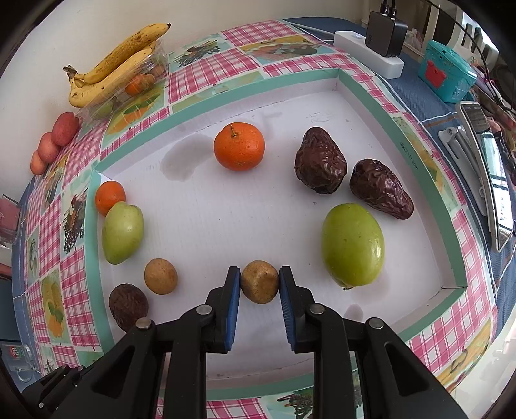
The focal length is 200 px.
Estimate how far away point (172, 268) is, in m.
0.130
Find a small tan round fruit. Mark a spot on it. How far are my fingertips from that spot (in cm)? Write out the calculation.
Where the fingertips would meet: at (258, 276), depth ≈ 12.9 cm
Small tan round fruit: at (260, 285), depth ≈ 10.8 cm
Forward = object depth - fingertip depth = 10.8 - 12.9 = -2.1 cm
Right of the fingertips ≈ 0.1 cm
Down from the fingertips ≈ 0.0 cm
Distance = √(forward² + right² + down²) = √((-2.1)² + 0.1² + 0.0²) = 2.1 cm
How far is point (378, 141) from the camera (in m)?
0.145
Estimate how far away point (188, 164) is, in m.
0.168
